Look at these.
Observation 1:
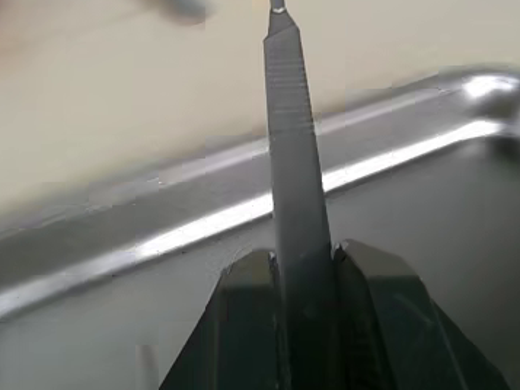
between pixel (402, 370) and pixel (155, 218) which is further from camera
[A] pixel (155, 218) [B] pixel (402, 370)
A

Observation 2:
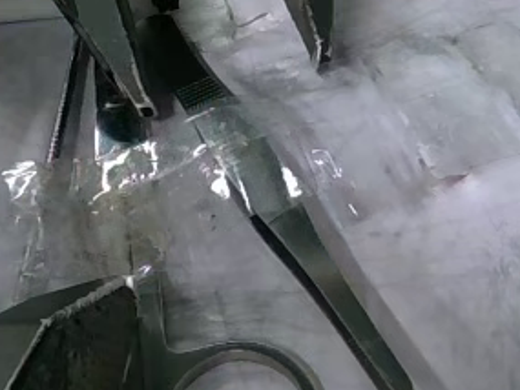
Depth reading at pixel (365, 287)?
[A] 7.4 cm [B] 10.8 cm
B

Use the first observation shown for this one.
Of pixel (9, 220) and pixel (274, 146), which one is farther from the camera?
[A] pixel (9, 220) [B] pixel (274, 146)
A

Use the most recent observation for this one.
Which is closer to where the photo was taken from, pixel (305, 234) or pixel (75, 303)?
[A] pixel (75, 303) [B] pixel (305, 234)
A

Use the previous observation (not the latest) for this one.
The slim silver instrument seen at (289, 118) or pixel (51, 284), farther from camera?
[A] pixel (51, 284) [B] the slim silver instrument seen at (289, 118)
A

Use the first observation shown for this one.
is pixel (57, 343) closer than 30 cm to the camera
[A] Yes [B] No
A

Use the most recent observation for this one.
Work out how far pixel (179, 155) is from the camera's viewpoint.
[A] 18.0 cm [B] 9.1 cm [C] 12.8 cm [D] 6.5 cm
C

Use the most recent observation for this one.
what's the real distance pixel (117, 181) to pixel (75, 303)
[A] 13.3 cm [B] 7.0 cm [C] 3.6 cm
C

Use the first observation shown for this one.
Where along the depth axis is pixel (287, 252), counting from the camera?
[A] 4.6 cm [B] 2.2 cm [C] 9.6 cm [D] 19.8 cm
C

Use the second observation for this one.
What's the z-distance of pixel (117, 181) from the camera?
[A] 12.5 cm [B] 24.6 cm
A

